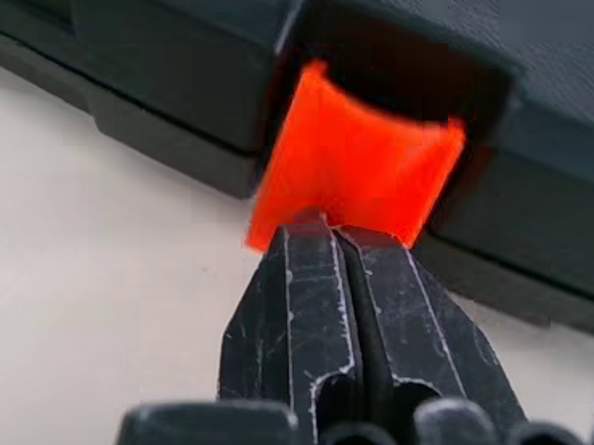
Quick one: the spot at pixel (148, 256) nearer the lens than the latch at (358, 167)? No.
